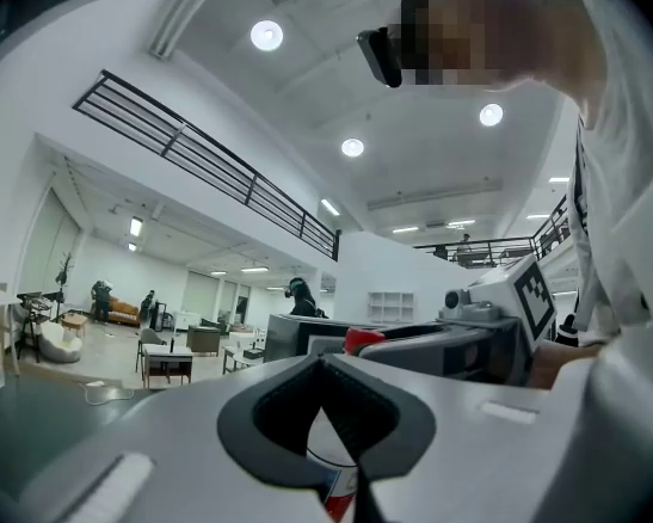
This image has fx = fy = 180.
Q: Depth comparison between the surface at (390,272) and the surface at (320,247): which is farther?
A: the surface at (320,247)
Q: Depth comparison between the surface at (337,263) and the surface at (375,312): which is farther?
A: the surface at (337,263)
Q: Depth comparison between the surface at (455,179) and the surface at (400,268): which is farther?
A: the surface at (455,179)
